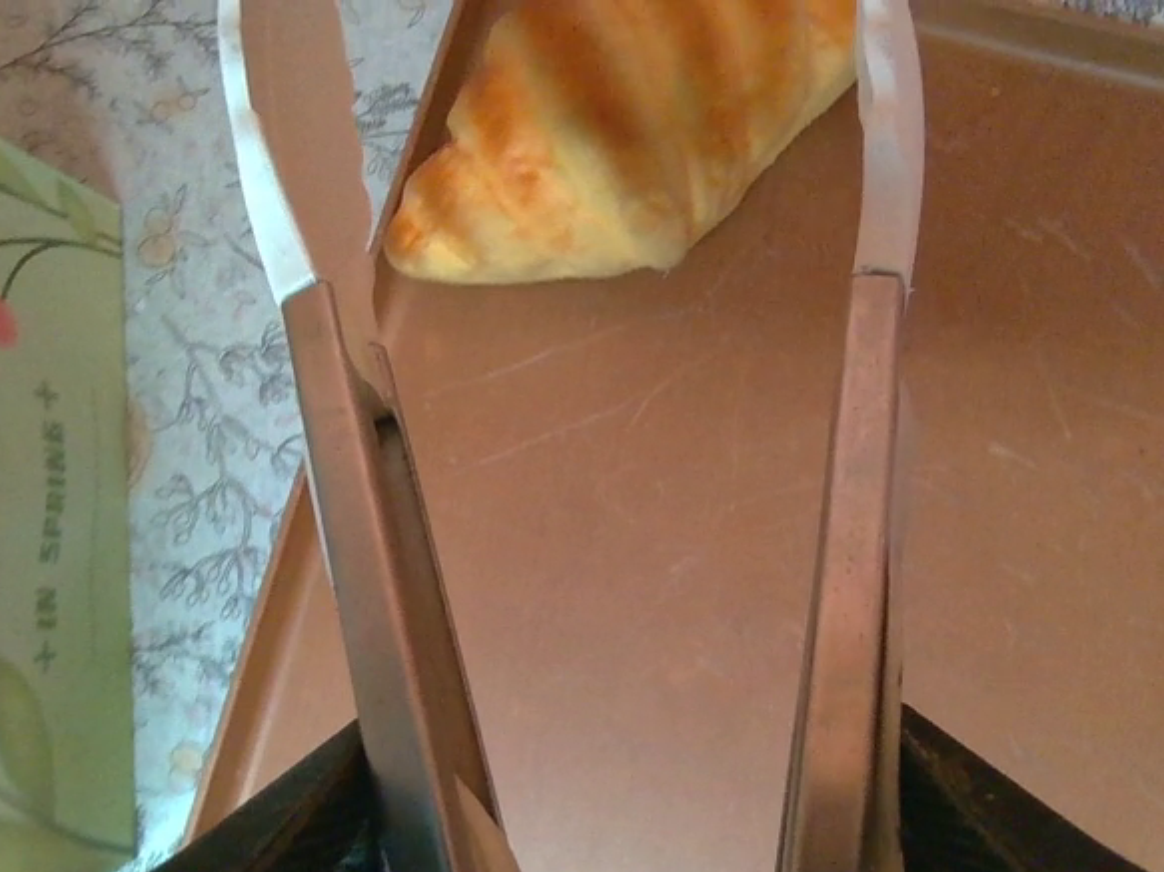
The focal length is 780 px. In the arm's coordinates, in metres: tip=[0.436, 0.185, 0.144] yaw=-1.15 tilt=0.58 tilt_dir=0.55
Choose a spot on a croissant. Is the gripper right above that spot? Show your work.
Croissant: at (615, 124)
Where the gripper would land: (668, 645)
Offset right in the image ≈ -0.007 m
Offset up in the image ≈ 0.127 m
Image right, in the arm's axes = (cos(yaw), sin(yaw)) = (cos(-1.15), sin(-1.15)) = (0.408, -0.913)
Image up, in the arm's axes = (-sin(yaw), cos(yaw)) = (0.913, 0.408)
Move = offset right × image right + offset up × image up = -0.007 × (0.408, -0.913) + 0.127 × (0.913, 0.408) = (0.113, 0.058) m
New position = tip + move = (0.436, 0.185) + (0.113, 0.058) = (0.549, 0.243) m
Length of the move = √(0.113² + 0.058²) = 0.127 m
Lined up (within 0.02 m)? 0.127 ≥ 0.02, so no
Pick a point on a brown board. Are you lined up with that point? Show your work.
Brown board: at (619, 434)
Where the gripper would land: (668, 645)
Offset right in the image ≈ -0.012 m
Offset up in the image ≈ 0.060 m
Image right, in the arm's axes = (cos(yaw), sin(yaw)) = (cos(-1.15), sin(-1.15)) = (0.408, -0.913)
Image up, in the arm's axes = (-sin(yaw), cos(yaw)) = (0.913, 0.408)
Move = offset right × image right + offset up × image up = -0.012 × (0.408, -0.913) + 0.060 × (0.913, 0.408) = (0.050, 0.035) m
New position = tip + move = (0.436, 0.185) + (0.050, 0.035) = (0.486, 0.220) m
Length of the move = √(0.050² + 0.035²) = 0.061 m
Lined up (within 0.02 m)? 0.061 ≥ 0.02, so no
